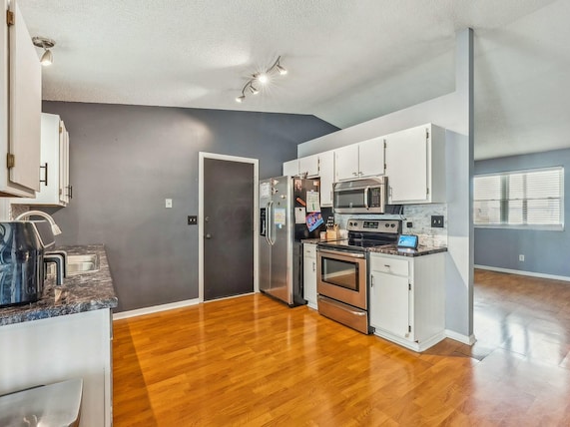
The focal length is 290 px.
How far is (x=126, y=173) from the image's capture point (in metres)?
3.41

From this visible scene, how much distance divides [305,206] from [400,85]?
1.87 metres

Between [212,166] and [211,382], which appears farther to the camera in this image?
[212,166]

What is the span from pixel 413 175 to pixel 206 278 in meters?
2.85

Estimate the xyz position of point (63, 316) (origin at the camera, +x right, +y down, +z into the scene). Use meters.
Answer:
(-0.83, 0.39, 1.06)

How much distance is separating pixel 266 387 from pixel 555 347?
259 centimetres

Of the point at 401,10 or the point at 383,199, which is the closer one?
the point at 401,10

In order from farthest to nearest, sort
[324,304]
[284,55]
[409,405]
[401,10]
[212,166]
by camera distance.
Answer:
[212,166] > [324,304] > [284,55] > [401,10] > [409,405]

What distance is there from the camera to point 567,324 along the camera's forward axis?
313 centimetres

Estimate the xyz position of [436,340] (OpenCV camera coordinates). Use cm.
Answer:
(141, 119, 274)

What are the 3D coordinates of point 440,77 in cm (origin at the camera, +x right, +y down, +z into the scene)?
(176, -154, 334)

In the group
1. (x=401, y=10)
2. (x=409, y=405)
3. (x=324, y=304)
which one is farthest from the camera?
(x=324, y=304)

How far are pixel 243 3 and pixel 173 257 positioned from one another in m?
2.86

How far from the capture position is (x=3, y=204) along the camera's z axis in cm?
165

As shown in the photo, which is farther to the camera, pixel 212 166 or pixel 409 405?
pixel 212 166

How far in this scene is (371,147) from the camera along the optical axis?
3.24 metres

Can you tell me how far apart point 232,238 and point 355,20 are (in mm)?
2957

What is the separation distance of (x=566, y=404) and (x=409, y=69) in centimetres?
312

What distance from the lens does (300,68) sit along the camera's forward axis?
305 cm

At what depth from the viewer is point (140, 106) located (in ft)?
11.5

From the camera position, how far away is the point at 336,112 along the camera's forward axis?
179 inches

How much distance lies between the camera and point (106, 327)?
1126 mm

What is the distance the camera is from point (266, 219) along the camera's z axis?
162 inches
